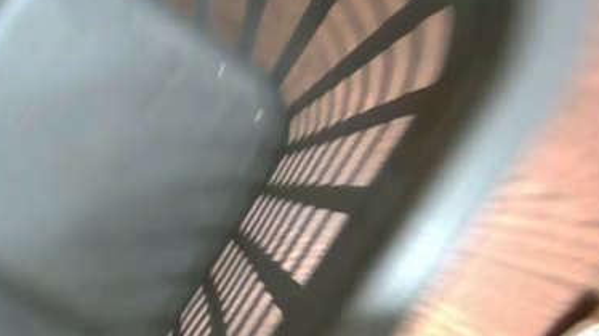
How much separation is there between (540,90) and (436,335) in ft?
1.060

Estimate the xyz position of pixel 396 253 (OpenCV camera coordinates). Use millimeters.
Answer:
(23, 20, 125)

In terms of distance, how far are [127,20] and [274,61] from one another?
12.3 centimetres

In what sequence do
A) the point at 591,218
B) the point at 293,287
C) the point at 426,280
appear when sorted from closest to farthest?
the point at 426,280 → the point at 293,287 → the point at 591,218

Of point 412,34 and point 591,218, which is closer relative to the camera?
point 412,34

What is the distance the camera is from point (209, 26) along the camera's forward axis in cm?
34.7

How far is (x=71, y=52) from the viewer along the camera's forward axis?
36.2 centimetres

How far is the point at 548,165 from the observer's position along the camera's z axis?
17.11 inches

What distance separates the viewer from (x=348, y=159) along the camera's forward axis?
0.203 metres

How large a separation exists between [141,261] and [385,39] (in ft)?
0.774

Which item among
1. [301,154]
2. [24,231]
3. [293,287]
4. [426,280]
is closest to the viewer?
[426,280]

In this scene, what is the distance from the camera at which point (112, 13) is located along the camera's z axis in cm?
36.9

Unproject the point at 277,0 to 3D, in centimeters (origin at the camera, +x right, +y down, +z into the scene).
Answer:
(-1.2, -8.3, 26.7)

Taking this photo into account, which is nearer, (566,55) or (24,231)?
(566,55)

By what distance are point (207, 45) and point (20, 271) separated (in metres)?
0.209

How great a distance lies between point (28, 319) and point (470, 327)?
333 mm

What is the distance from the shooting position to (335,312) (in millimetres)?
128

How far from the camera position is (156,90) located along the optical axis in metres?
0.369

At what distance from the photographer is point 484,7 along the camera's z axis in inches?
5.88

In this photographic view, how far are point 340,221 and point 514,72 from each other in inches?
2.52

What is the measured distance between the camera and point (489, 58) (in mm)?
139

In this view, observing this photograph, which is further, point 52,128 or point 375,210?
point 52,128

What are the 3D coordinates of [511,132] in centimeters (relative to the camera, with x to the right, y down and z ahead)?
(4.9, -0.8, 12.8)
